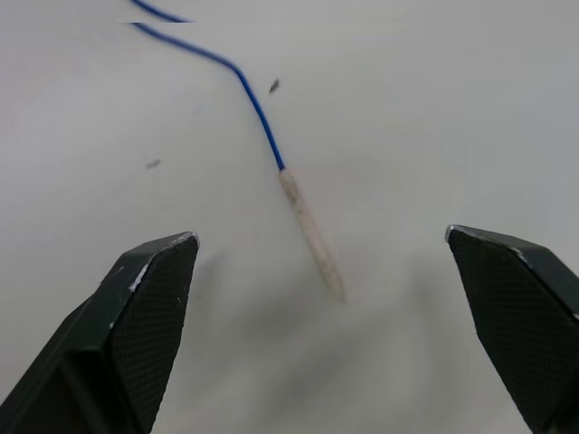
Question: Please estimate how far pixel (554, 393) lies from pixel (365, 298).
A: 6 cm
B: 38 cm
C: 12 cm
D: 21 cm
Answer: A

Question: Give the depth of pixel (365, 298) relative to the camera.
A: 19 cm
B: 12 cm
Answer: B

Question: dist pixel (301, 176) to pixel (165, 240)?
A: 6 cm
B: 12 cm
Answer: A

